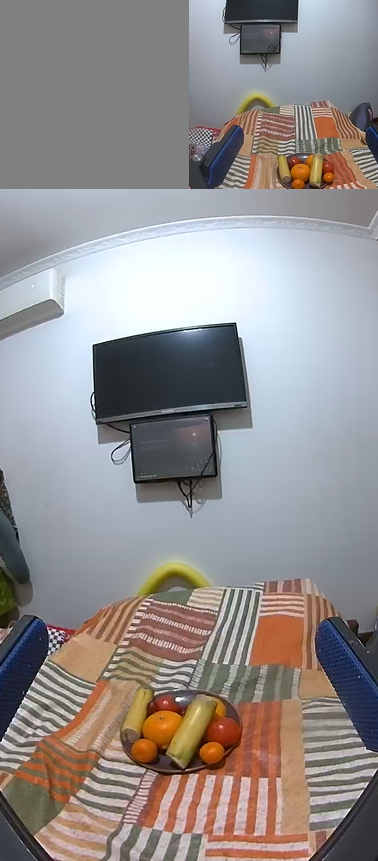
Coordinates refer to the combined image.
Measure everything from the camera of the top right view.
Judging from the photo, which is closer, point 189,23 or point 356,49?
point 189,23

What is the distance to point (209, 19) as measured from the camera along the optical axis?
4.093 feet

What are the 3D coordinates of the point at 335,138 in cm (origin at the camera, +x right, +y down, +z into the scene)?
(23.8, 21.3, 64.9)

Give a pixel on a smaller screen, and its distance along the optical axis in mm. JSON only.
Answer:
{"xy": [260, 39], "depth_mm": 1302}

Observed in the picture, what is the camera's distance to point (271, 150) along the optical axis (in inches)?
22.50

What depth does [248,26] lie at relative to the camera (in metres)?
1.26

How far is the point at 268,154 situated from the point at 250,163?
8.0cm

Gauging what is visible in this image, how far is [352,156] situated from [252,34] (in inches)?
49.31

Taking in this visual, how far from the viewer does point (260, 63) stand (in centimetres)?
144.2

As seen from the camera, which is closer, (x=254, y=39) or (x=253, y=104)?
(x=254, y=39)

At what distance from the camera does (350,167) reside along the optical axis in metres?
0.44

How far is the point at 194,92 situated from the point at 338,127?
1.46m

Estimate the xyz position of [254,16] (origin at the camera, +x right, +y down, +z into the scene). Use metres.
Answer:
(-0.299, -0.727, 1.241)

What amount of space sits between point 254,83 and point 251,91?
0.274ft

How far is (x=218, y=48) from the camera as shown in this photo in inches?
52.90

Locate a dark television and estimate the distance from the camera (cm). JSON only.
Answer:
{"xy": [262, 3], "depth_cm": 121.6}

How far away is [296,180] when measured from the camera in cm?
38.8

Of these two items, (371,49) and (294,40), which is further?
(371,49)

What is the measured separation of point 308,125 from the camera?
2.462 ft
